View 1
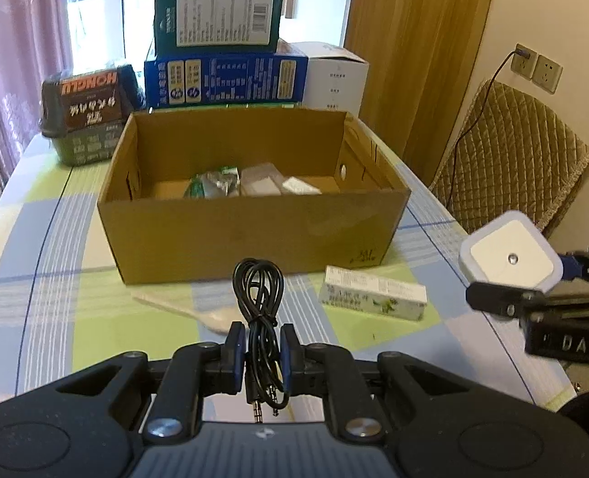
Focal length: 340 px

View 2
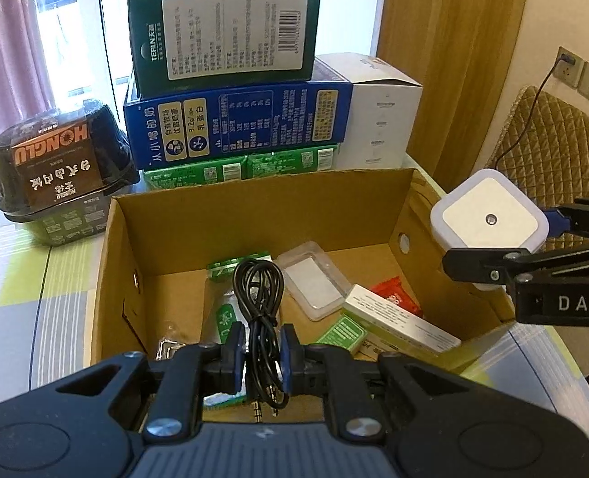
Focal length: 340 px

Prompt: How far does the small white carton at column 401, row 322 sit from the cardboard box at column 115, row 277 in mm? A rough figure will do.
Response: around 257 mm

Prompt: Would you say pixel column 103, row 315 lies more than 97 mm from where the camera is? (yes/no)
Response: yes

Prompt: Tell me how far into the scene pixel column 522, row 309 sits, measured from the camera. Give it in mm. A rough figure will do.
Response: around 117 mm

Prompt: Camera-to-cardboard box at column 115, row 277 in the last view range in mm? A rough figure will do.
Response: around 254 mm

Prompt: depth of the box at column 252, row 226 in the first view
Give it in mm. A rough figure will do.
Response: around 346 mm

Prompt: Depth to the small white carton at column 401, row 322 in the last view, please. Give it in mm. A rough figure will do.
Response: around 298 mm

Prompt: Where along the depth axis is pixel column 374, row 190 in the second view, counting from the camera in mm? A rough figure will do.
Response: around 380 mm

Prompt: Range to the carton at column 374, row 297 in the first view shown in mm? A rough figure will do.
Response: around 377 mm

